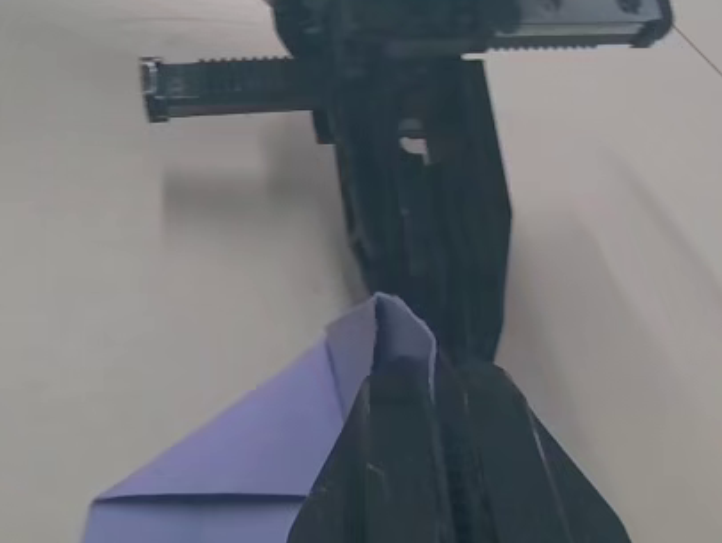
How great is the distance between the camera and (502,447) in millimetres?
70

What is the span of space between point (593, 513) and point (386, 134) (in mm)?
98

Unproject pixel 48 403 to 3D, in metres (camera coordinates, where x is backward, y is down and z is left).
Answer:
(-0.132, 0.025, 0.060)

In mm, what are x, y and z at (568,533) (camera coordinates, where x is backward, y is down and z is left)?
(-62, 24, -19)

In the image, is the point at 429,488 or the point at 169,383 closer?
the point at 429,488

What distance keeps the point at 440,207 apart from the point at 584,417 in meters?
0.065

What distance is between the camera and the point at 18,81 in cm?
19.9

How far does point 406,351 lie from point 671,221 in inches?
6.65

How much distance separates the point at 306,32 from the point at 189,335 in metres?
0.072

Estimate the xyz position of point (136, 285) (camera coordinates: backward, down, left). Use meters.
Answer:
(-0.158, 0.003, 0.051)

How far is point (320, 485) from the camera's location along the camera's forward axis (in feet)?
0.236

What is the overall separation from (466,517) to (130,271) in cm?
11.7

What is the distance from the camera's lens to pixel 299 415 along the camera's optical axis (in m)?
0.140

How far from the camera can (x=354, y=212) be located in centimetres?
14.9

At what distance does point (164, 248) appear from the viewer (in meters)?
0.168

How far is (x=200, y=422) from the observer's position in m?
0.137

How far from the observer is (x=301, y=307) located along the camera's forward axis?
16.6 centimetres

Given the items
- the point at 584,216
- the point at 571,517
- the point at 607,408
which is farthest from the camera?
the point at 584,216

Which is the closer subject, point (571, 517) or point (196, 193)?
point (571, 517)

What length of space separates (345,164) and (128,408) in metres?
0.067

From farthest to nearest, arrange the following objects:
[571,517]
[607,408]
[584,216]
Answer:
1. [584,216]
2. [607,408]
3. [571,517]

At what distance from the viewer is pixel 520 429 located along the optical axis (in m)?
0.072

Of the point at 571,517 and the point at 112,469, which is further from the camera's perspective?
the point at 112,469
